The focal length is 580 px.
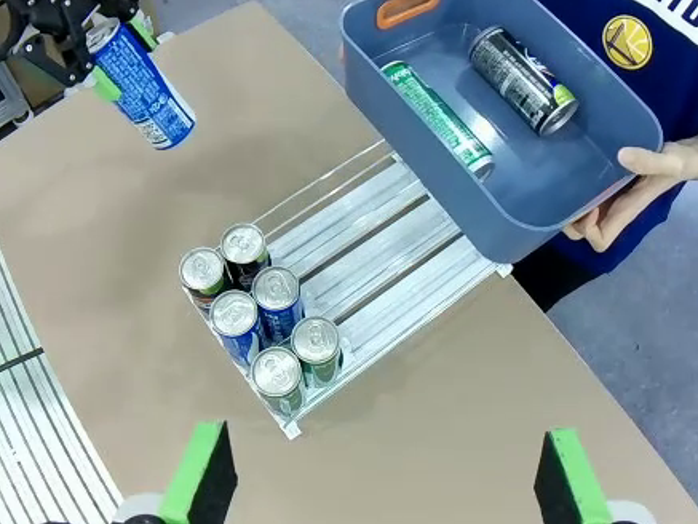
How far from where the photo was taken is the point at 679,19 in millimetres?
474

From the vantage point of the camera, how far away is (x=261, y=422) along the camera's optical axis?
0.692 m

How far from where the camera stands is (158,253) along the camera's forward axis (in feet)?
2.566

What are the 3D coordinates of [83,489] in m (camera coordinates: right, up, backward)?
(-0.408, -0.342, -0.765)

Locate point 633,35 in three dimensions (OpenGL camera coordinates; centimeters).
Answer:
(30.2, 24.6, -53.2)

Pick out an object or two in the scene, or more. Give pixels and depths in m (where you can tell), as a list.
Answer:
- black can [523,79]: 0.523 m
- green can [436,117]

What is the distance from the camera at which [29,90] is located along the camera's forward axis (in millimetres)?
1853

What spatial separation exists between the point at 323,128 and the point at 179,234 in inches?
10.70

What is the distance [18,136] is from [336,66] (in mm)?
1386

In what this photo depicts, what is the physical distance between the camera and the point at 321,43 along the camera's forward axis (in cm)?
209.0

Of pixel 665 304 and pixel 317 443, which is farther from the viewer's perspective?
pixel 665 304

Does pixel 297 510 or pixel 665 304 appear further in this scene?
pixel 665 304

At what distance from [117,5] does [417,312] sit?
516mm

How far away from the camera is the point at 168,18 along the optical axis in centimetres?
213.4

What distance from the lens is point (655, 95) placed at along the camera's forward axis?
55.1 centimetres

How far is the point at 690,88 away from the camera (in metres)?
0.512

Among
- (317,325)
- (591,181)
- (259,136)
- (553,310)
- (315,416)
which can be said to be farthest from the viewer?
(553,310)

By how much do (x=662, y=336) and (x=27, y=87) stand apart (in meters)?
2.411
